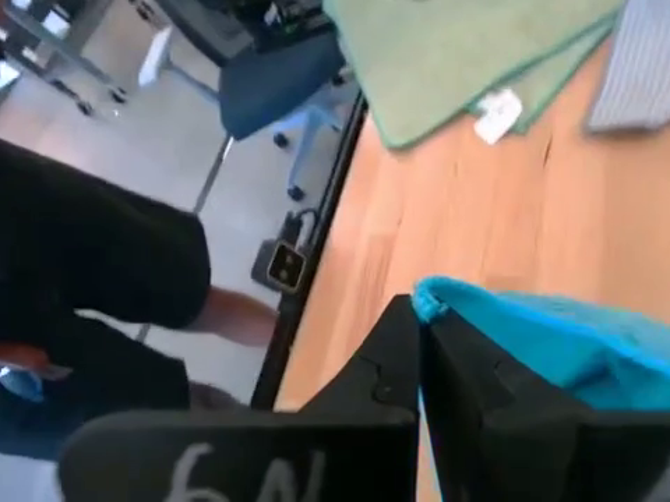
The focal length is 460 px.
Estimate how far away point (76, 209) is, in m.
0.711
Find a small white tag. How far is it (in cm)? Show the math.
Pixel: (503, 106)
Opposite edges: (477, 133), (514, 96)
Span in the image = sqrt((514 - 477)**2 + (133 - 96)**2) = 52 px
True span ~ 5.1 cm
Distance from the camera = focal length * true span / span in the image = 460 * 5.1 / 52 = 45.1 cm
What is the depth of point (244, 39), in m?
1.828
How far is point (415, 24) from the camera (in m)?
0.588
